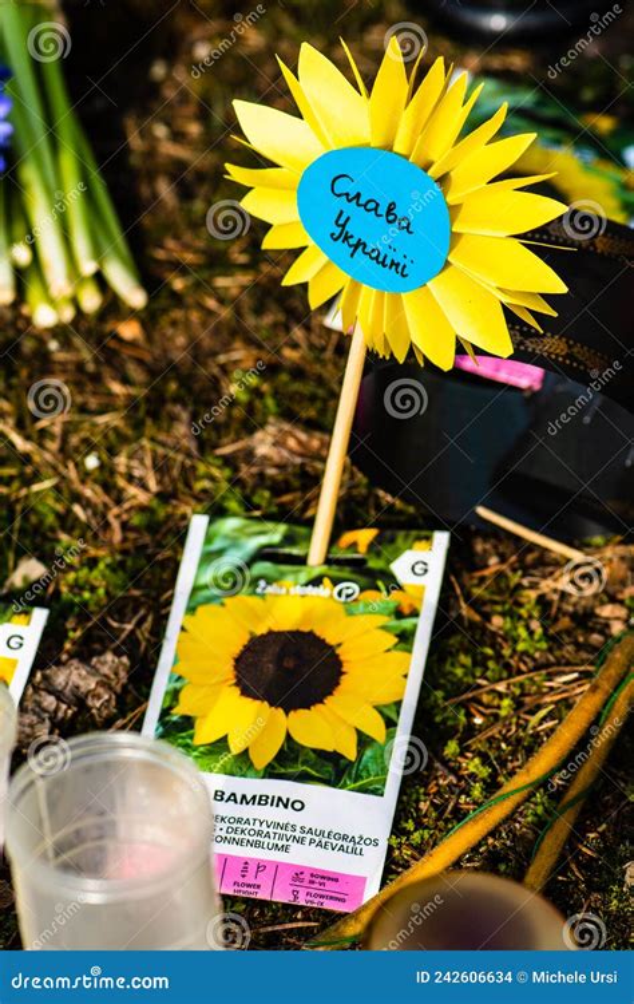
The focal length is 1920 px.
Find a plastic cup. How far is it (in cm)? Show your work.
Pixel: (111, 845)
Edges: (60, 740), (162, 947)
Size in the image = √((162 − 60)² + (947 − 740)²) = 231 px
Real size ≈ 7.3 cm
Depth = focal length × real size ÷ size in the image = 1920 × 7.3 ÷ 231 = 60.7 cm
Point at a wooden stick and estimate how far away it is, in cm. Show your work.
Pixel: (337, 450)
Edges: (313, 565), (359, 327)
Size in the image = √((359 − 313)² + (565 − 327)²) = 242 px
Real size ≈ 9.1 cm
Depth = focal length × real size ÷ size in the image = 1920 × 9.1 ÷ 242 = 72.2 cm
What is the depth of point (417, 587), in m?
0.759
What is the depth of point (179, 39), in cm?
102.5
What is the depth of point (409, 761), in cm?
70.9
